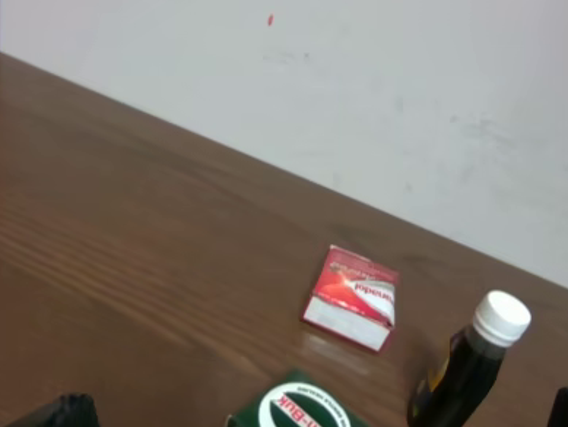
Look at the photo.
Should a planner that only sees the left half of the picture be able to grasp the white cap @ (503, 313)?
No.
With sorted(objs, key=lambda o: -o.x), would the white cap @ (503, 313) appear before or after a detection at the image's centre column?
Before.
